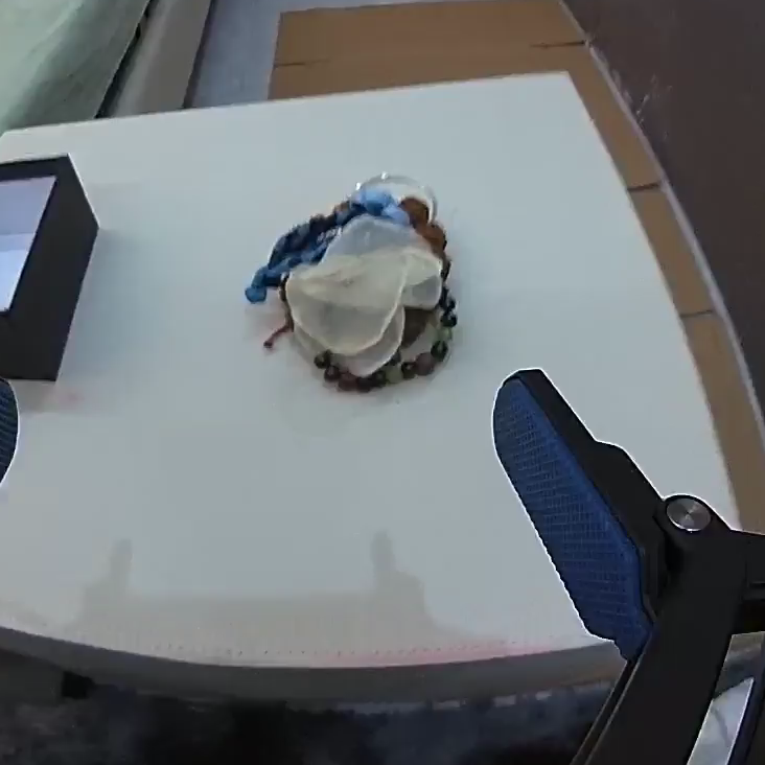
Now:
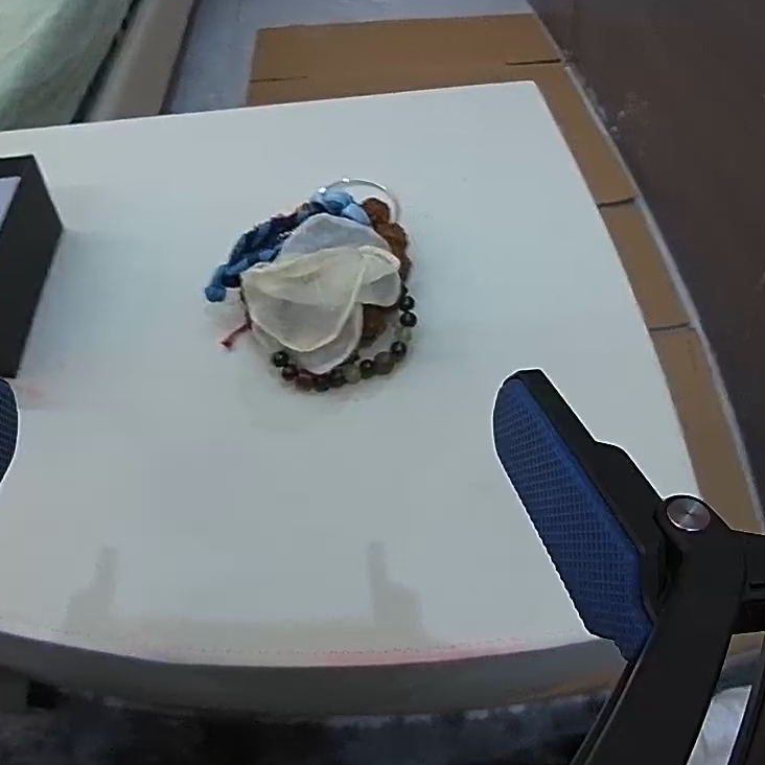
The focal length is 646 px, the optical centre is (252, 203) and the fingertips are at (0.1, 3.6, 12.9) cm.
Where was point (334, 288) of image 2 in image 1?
[378, 291]
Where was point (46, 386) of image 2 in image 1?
[83, 390]
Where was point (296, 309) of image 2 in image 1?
[339, 312]
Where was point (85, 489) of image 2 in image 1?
[121, 493]
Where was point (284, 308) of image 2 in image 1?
[327, 311]
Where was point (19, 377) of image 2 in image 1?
[56, 382]
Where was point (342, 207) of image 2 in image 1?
[382, 208]
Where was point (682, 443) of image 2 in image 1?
[711, 429]
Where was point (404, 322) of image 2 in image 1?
[445, 322]
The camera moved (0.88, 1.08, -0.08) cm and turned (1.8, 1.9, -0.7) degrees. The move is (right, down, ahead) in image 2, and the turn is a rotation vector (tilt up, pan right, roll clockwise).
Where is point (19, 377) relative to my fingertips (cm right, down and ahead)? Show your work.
In image 1: (56, 382)
Lens distortion: too large to triangulate
Estimated depth ≈ 31.2 cm
Right of the camera ≈ -12.1 cm
Down from the camera ≈ 9.1 cm
From the fingertips = (right, down, depth) − fingertips = (-12.1, 9.1, 31.2) − (0.1, 3.6, 12.9) = (-12.2, 5.5, 18.3) cm
If I closed now, would that point be between the fingertips? no
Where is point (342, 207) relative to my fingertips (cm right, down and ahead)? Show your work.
In image 1: (382, 208)
Lens distortion: small
With the camera's turn undone = (382, 208) rotated by (-1.8, -1.9, 0.7) degrees = (360, 230)
Parallax in y = 230 − 207 = 23 px
Pixels from centre = 230 − 203 = 27 px
Depth = (focal length × move down − pixels from centre × move ahead) / parallax = (646 × 1.08 − 27 × (-0.08)) / 23 = (697.68 − (-2.16)) / 23 = 699.84 / 23 = 30.4 cm
Right of the camera = (x − centre x) × depth / focal length = (342 − 252) × 30.4 / 646 = 4.2 cm
Down from the camera = (y − centre y) × depth / focal length = (207 − 203) × 30.4 / 646 = 0.2 cm
From the fingertips = (right, down, depth) − fingertips = (4.2, 0.2, 30.4) − (0.1, 3.6, 12.9) = (4.1, -3.4, 17.5) cm
If I closed now, would that point be between the fingertips? no
